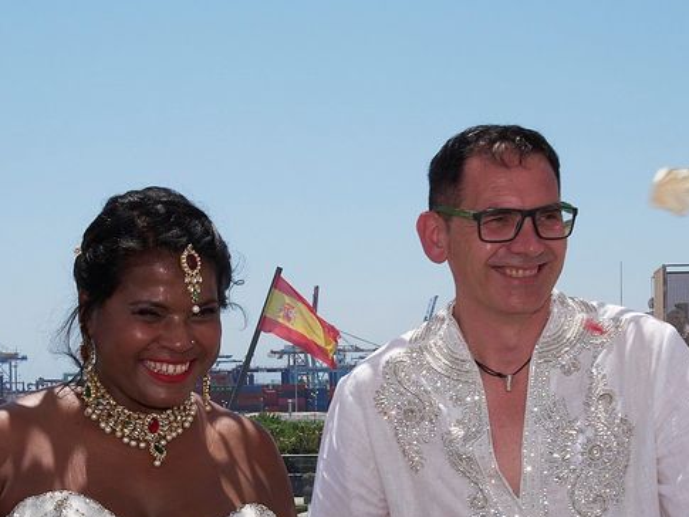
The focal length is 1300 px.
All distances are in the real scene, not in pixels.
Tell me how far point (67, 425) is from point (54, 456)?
6 cm

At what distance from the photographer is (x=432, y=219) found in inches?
101

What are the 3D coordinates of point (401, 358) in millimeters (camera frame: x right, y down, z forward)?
(113, 200, 2599)

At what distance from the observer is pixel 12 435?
2.26 metres

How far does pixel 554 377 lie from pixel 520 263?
256mm

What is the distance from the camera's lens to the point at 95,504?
2261 mm

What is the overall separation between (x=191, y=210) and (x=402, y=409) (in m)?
0.57

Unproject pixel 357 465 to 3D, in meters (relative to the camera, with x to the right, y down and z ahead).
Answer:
(0.02, 0.40, 2.54)

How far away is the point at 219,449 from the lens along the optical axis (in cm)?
243

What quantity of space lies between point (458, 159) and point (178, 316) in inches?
24.7

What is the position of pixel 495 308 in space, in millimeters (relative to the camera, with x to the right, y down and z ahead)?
(287, 96, 2487)

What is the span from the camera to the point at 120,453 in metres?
2.34

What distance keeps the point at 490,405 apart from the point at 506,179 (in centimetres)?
45

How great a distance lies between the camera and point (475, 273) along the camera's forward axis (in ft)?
8.09

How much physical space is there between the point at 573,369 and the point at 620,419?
0.44ft

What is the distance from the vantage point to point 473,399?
2525 millimetres

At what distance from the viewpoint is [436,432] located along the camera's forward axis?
2.50 meters

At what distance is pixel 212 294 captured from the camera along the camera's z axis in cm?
232
